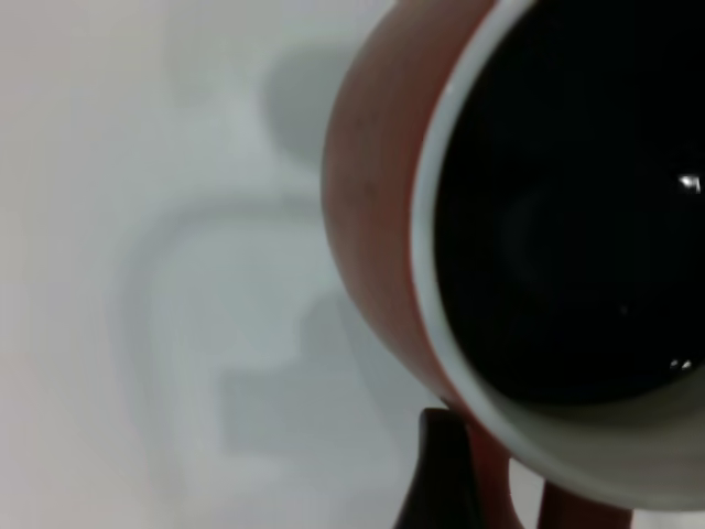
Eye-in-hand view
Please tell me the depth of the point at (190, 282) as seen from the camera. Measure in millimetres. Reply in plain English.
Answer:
Measured from the camera, the point at (190, 282) is 192 millimetres away.
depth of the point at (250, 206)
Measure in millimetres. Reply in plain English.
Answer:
The point at (250, 206) appears at a camera distance of 189 millimetres.
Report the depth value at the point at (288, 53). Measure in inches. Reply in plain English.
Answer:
From the viewpoint of this photo, the point at (288, 53) is 7.2 inches away.
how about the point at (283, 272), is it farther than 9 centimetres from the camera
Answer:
yes
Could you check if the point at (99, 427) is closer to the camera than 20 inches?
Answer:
yes
